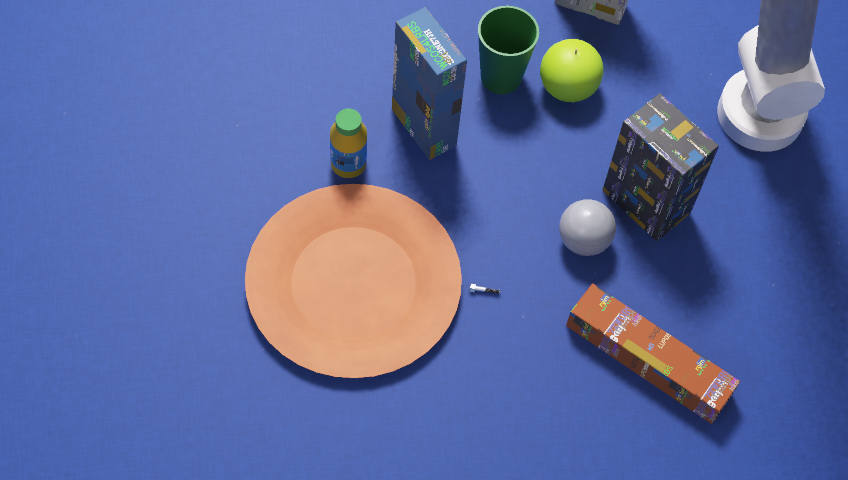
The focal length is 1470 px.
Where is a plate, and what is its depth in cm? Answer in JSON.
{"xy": [353, 280], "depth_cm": 171.5}
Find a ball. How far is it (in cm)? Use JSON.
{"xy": [587, 227], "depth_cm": 169.5}
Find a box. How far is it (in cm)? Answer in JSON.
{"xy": [427, 82], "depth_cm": 167.5}
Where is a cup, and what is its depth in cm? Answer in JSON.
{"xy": [507, 39], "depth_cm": 183.7}
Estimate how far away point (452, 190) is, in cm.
178.2
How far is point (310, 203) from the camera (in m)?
1.750
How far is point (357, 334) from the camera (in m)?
1.683
